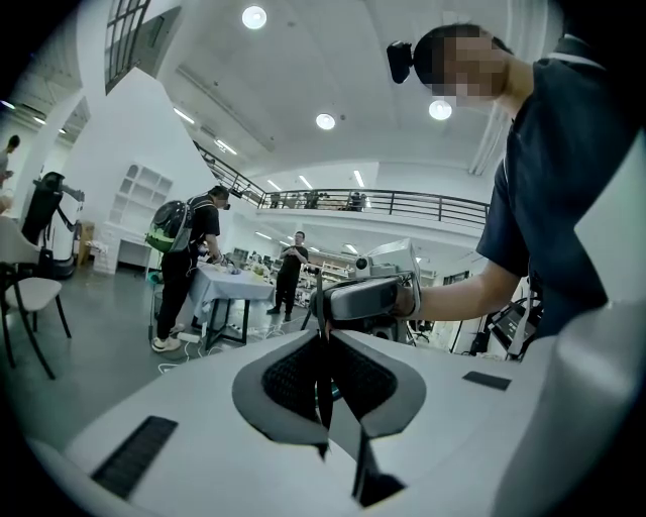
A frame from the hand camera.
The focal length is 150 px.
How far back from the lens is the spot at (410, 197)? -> Roughly 4.42 m
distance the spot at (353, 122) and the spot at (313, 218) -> Roughly 3.99 m
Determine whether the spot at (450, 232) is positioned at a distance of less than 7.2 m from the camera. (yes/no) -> Yes
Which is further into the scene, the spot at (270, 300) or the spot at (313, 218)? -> The spot at (313, 218)
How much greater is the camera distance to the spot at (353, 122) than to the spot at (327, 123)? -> Roughly 0.65 m
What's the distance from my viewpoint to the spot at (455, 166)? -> Roughly 3.94 m
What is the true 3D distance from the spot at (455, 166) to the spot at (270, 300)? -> Roughly 6.84 m
